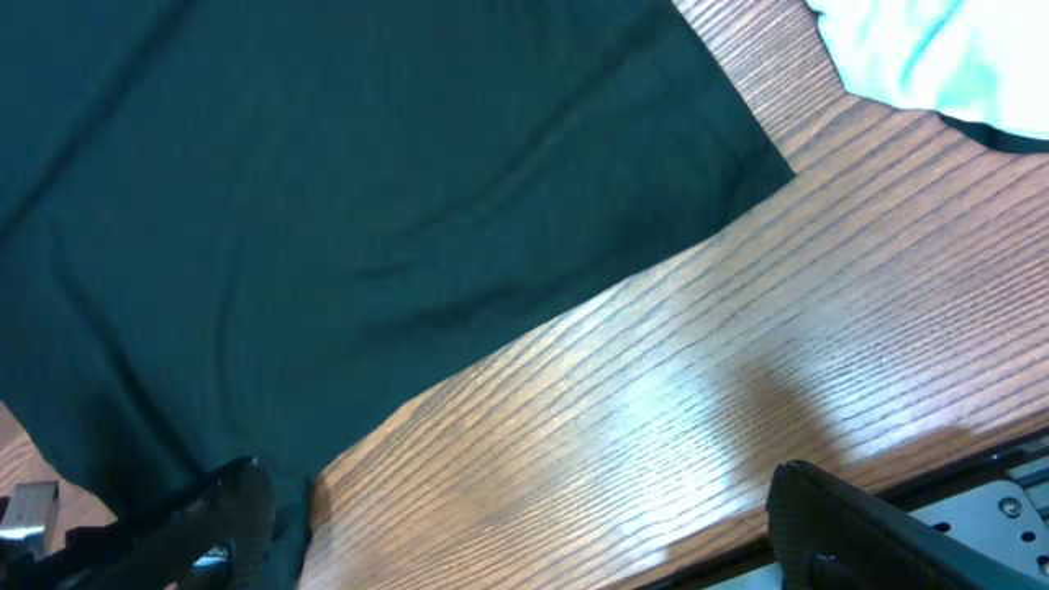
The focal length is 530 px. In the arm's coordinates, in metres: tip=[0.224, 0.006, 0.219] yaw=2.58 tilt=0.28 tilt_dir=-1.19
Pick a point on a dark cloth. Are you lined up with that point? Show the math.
Dark cloth: at (1003, 141)
Where the gripper would land: (610, 251)
Error right in the image ~ 0.180 m
Error up in the image ~ 0.064 m
Image right, in the arm's axes = (cos(yaw), sin(yaw)) = (cos(2.58), sin(2.58)) = (-0.846, 0.533)
Image up, in the arm's axes = (-sin(yaw), cos(yaw)) = (-0.533, -0.846)
Move = error right * image right + error up * image up = 0.180 * (-0.846, 0.533) + 0.064 * (-0.533, -0.846) = (-0.186, 0.042) m
Target = tip + move = (0.224, 0.006) + (-0.186, 0.042) = (0.038, 0.048) m
Length of the move = sqrt((-0.186)**2 + 0.042**2) = 0.191 m
Lined up (within 0.02 m)? 0.191 >= 0.02, so no
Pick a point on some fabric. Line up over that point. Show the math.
Fabric: at (333, 186)
Where the gripper would land: (610, 251)
Error right in the image ~ -0.181 m
Error up in the image ~ 0.034 m
Image right, in the arm's axes = (cos(yaw), sin(yaw)) = (cos(2.58), sin(2.58)) = (-0.846, 0.533)
Image up, in the arm's axes = (-sin(yaw), cos(yaw)) = (-0.533, -0.846)
Move = error right * image right + error up * image up = -0.181 * (-0.846, 0.533) + 0.034 * (-0.533, -0.846) = (0.135, -0.125) m
Target = tip + move = (0.224, 0.006) + (0.135, -0.125) = (0.359, -0.119) m
Length of the move = sqrt(0.135**2 + (-0.125)**2) = 0.184 m
Lined up to begin with (within 0.02 m)? 0.184 >= 0.02, so no
